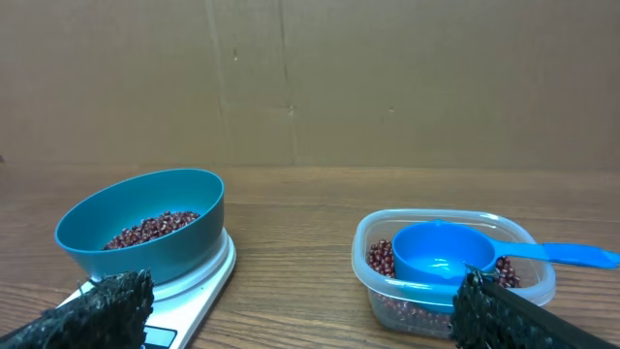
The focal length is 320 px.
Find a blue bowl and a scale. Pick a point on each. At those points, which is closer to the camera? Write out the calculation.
Blue bowl: pixel (184, 189), depth ≈ 41.4 cm
Scale: pixel (186, 296), depth ≈ 31.7 cm
Depths: 31.7 < 41.4
Answer: scale
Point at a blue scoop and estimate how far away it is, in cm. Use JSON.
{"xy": [438, 245], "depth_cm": 31.7}
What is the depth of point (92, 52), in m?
0.65
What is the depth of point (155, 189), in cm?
41.1
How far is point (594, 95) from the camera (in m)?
0.49
